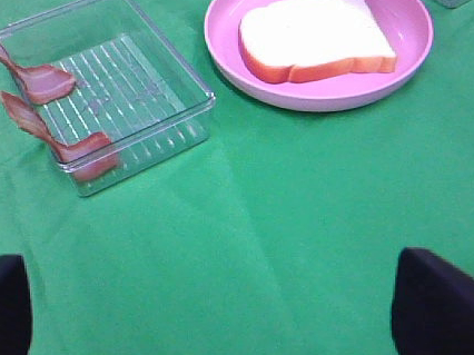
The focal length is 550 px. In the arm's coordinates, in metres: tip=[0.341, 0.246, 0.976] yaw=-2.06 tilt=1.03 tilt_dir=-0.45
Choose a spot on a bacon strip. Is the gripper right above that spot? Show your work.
Bacon strip: at (47, 84)
Spot straight below the gripper: below the image
Offset right in the image ≈ -0.164 m
Offset up in the image ≈ 0.316 m
Image right, in the arm's axes = (cos(yaw), sin(yaw)) = (cos(-2.06), sin(-2.06)) = (-0.470, -0.883)
Image up, in the arm's axes = (-sin(yaw), cos(yaw)) = (0.883, -0.470)
Move = offset right × image right + offset up × image up = -0.164 × (-0.470, -0.883) + 0.316 × (0.883, -0.470) = (0.356, -0.004) m
Goal = tip + move = (0.341, 0.246) + (0.356, -0.004) = (0.697, 0.242) m
Length of the move = √(0.356² + (-0.004)²) = 0.356 m
Lined up (within 0.02 m)? 0.356 ≥ 0.02, so no
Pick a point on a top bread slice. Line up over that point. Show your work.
Top bread slice: at (302, 39)
Spot straight below the gripper: below the image
Offset right in the image ≈ 0.075 m
Offset up in the image ≈ 0.339 m
Image right, in the arm's axes = (cos(yaw), sin(yaw)) = (cos(-2.06), sin(-2.06)) = (-0.470, -0.883)
Image up, in the arm's axes = (-sin(yaw), cos(yaw)) = (0.883, -0.470)
Move = offset right × image right + offset up × image up = 0.075 × (-0.470, -0.883) + 0.339 × (0.883, -0.470) = (0.264, -0.226) m
Goal = tip + move = (0.341, 0.246) + (0.264, -0.226) = (0.605, 0.020) m
Length of the move = √(0.264² + (-0.226)²) = 0.348 m
Lined up before moving (within 0.02 m)? 0.348 ≥ 0.02, so no
